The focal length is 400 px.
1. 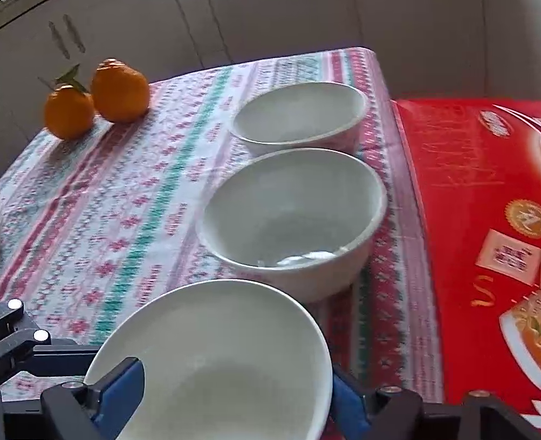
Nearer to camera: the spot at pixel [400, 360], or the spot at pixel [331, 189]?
spot at pixel [400, 360]
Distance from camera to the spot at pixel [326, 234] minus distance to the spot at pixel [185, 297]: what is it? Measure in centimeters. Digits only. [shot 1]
10.8
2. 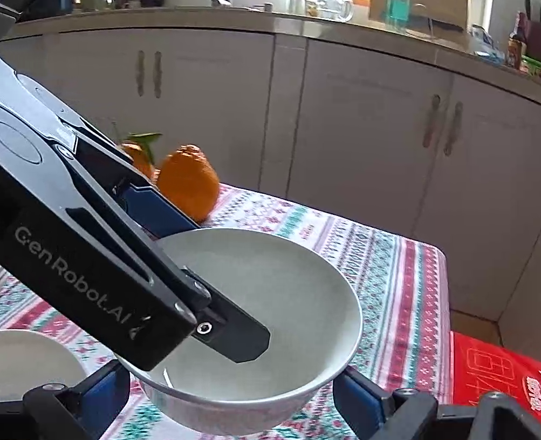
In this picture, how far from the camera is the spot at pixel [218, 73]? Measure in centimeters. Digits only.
108.6
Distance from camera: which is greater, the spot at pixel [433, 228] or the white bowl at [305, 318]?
spot at pixel [433, 228]
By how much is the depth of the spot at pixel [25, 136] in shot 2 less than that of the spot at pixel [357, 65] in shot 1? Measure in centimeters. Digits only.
41.1
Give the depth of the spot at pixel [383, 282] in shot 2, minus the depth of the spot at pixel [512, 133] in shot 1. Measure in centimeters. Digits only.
10.0
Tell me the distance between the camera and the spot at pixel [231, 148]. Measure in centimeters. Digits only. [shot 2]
117.5
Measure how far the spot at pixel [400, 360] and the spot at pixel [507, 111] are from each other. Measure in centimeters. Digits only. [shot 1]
32.5
